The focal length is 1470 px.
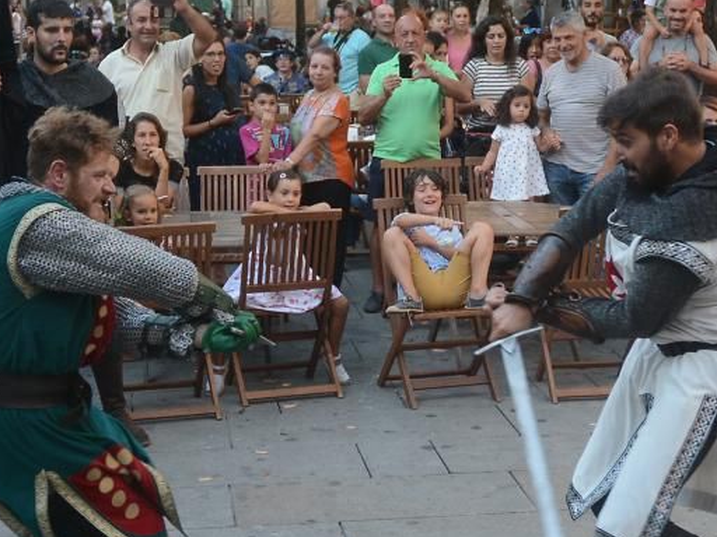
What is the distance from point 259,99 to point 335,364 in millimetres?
2696

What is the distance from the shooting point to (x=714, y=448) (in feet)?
13.0

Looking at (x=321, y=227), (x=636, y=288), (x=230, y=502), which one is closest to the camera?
(x=636, y=288)

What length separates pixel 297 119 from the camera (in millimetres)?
9076

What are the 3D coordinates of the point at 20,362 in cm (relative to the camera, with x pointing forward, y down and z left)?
(390, 25, 90)

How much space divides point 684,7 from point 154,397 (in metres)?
4.50

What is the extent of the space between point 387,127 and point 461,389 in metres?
2.35

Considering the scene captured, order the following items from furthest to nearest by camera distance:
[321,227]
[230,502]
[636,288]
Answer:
[321,227] > [230,502] > [636,288]

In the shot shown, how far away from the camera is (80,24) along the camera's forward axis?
666 inches

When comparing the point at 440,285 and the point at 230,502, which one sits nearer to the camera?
the point at 230,502

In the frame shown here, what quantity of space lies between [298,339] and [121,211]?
44.4 inches

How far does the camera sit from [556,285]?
157 inches

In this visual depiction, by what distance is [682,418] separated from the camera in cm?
387

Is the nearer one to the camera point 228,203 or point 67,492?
point 67,492

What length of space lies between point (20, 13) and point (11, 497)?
2760 centimetres

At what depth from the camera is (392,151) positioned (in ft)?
30.5

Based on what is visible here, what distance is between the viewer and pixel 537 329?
3938 millimetres

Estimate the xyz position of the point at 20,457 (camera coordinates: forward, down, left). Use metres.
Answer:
(3.94, 0.51, 0.91)

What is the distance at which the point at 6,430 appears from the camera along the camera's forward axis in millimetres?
3923

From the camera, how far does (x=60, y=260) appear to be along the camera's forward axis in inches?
148

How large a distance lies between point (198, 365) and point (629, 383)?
3.55 m

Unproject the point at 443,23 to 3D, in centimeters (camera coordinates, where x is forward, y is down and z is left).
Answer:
(1300, -217, -75)
